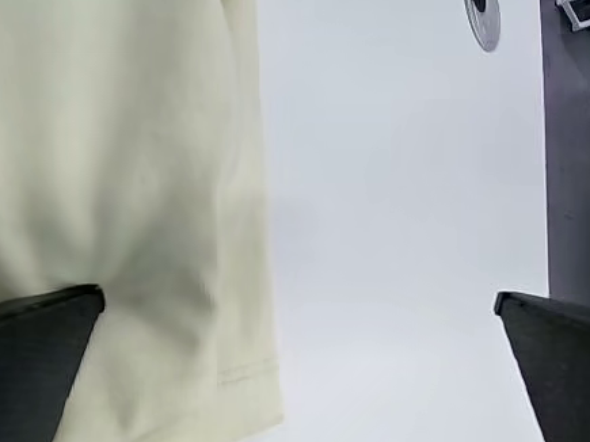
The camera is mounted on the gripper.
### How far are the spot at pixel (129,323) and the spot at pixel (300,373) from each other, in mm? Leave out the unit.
75

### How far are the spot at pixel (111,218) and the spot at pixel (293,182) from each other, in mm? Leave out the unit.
77

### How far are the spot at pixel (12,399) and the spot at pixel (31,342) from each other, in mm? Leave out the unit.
10

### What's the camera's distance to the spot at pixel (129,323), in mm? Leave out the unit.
102

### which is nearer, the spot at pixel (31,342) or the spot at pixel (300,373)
spot at pixel (31,342)

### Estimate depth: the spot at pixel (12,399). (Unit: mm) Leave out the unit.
67

